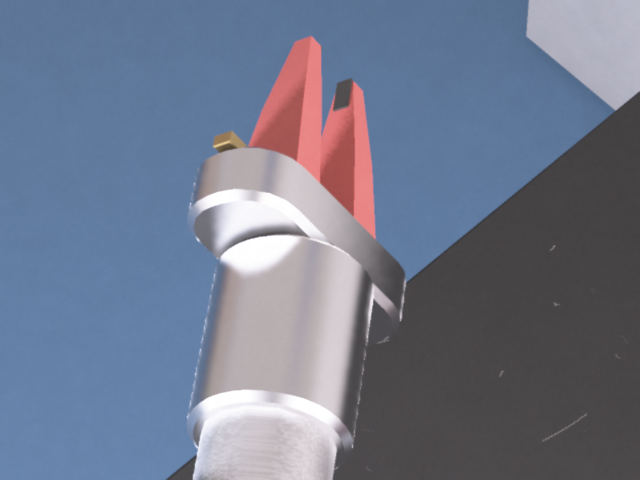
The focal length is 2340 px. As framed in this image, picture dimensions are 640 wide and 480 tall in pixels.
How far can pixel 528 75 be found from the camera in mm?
2310

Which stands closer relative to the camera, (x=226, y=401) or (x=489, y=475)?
(x=226, y=401)

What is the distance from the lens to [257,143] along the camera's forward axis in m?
0.958

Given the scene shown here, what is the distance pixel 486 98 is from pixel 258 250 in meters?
1.405

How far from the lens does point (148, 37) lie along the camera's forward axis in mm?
2349

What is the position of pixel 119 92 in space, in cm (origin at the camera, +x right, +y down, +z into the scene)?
(-19.9, -14.6, 231.6)

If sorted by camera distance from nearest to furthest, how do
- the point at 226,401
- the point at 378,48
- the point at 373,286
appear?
the point at 226,401
the point at 373,286
the point at 378,48

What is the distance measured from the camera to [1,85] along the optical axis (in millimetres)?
2325

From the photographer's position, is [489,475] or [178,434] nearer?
[489,475]

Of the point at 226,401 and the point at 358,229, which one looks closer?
the point at 226,401

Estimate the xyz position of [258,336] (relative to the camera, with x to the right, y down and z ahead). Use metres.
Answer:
(-0.023, 0.037, 0.886)

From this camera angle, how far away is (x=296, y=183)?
913 millimetres

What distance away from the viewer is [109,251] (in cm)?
222.2

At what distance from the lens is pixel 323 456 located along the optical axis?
0.877m

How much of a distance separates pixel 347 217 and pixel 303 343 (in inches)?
2.90

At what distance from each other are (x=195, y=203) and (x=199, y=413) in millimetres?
85

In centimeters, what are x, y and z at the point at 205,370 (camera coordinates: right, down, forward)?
(-4.4, 5.0, 89.3)

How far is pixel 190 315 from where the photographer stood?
218.4cm

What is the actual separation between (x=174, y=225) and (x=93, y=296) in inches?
4.18

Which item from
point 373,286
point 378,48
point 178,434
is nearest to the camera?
point 373,286

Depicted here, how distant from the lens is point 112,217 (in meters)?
2.242

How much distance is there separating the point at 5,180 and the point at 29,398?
0.240 meters

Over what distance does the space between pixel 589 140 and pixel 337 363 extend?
454 millimetres
